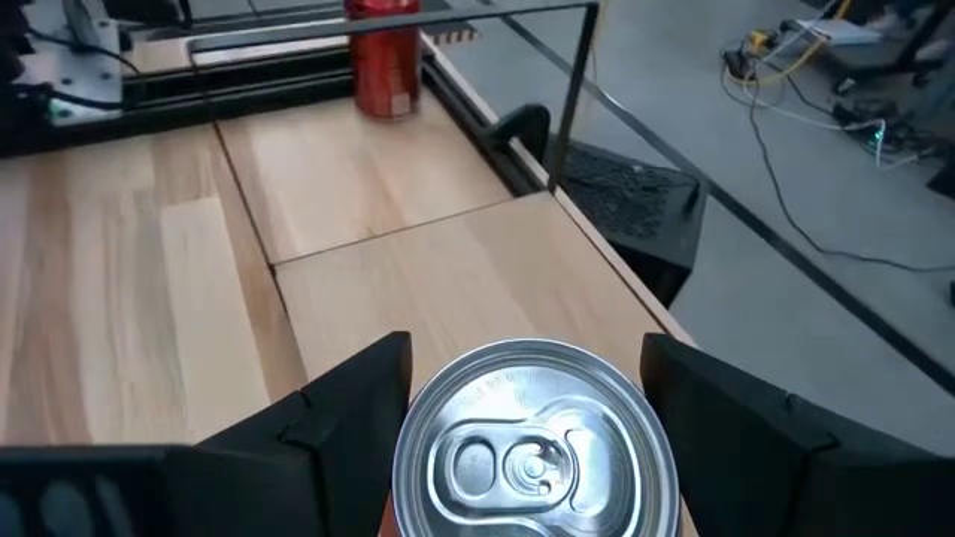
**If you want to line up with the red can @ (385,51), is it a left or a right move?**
left

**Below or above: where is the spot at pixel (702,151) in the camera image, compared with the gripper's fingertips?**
above

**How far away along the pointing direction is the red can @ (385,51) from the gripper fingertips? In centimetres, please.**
36.5

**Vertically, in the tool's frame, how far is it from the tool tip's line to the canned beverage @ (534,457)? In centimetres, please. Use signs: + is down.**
0.8

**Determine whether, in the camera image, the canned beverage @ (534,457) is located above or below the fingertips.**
below

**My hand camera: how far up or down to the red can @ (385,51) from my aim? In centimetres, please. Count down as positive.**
-8.7

